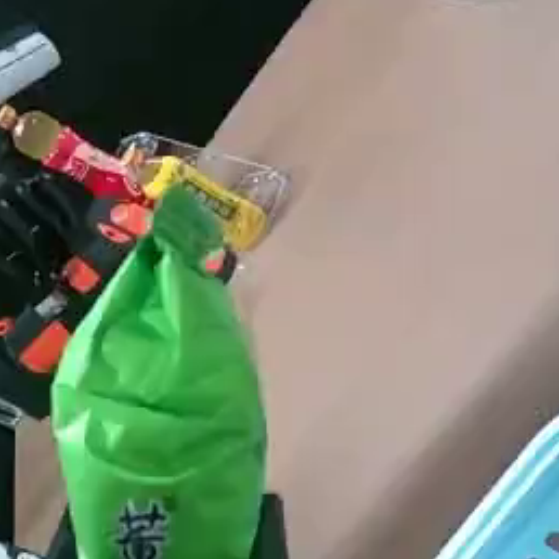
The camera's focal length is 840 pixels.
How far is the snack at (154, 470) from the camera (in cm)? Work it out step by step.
True span: about 3.0 cm
Edges: (63, 474), (265, 466)
Span in the image = sqrt((265 - 63)^2 + (474 - 466)^2) = 202 px
Depth = focal length * true span / span in the image = 840 * 3.0 / 202 = 12.5 cm
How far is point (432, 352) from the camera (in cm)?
79.6
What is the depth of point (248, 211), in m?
1.171
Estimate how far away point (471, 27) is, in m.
1.007
